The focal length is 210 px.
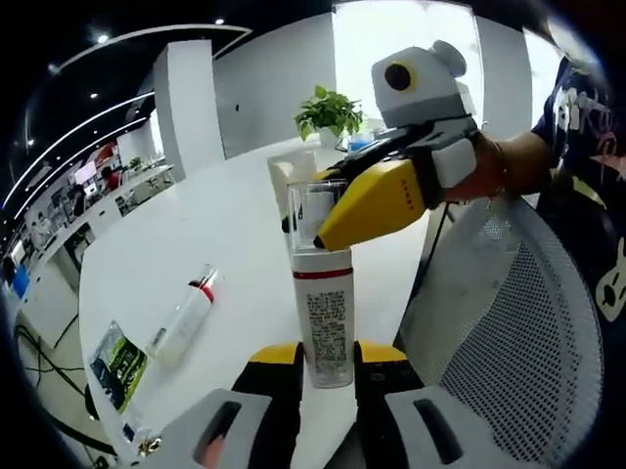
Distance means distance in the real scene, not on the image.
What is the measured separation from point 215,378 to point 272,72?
10.321 ft

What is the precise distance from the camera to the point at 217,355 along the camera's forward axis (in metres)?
0.20

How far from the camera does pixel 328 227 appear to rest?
76 millimetres

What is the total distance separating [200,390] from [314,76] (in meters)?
2.81

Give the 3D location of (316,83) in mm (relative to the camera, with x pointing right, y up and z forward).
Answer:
(-77, 1981, 1925)

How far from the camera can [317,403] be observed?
0.528ft

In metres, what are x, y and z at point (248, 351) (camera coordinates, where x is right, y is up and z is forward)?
(-0.086, -0.121, 0.208)

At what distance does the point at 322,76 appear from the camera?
1.84 metres

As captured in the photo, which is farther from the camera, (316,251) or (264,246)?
(264,246)

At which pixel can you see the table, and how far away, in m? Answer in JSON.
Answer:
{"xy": [234, 245], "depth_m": 0.377}

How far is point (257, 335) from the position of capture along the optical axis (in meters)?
0.23

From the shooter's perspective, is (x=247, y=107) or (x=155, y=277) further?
(x=247, y=107)

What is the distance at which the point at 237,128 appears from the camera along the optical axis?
2.73 meters

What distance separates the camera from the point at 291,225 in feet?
0.29

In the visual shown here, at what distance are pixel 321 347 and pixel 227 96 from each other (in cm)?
374.3

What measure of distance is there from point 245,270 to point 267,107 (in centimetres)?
291.6

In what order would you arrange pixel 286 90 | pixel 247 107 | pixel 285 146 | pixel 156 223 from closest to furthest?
pixel 156 223, pixel 285 146, pixel 286 90, pixel 247 107

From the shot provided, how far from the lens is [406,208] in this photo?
8.0 centimetres

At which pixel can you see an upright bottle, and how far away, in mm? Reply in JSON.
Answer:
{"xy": [324, 323], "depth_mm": 94}
